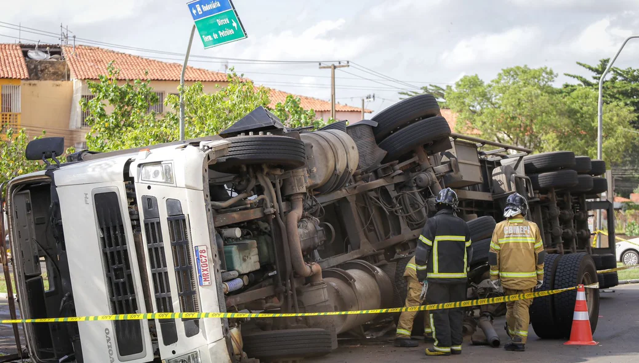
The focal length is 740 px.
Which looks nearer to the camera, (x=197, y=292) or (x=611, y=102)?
(x=197, y=292)

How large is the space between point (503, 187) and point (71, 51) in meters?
34.4

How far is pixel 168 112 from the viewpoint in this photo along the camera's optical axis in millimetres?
20094

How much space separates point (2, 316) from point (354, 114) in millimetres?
41800

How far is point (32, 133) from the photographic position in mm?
36594

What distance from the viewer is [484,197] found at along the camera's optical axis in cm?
1148

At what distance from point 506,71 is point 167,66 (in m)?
18.2

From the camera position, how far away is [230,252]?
247 inches

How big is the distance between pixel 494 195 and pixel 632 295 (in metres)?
4.05

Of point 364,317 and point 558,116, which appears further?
point 558,116

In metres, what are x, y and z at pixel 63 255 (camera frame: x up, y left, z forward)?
(-0.61, 2.14, 6.20)

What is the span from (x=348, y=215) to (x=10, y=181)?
383cm

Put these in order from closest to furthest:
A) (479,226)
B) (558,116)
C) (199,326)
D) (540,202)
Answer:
(199,326) → (479,226) → (540,202) → (558,116)

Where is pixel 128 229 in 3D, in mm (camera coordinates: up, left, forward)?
(-377, 1489, 5789)

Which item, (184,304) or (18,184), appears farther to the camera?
(18,184)

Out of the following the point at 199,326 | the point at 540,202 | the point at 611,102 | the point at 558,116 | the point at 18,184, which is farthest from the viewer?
the point at 611,102

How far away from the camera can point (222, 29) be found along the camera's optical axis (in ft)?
40.9

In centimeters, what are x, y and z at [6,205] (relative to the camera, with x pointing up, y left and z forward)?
(-21, 281, 667)

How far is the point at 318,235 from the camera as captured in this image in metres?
7.49

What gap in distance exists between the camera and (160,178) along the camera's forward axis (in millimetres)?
5777

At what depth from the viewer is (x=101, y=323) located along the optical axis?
5.86m

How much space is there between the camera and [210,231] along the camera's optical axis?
576cm

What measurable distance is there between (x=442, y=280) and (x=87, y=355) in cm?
334
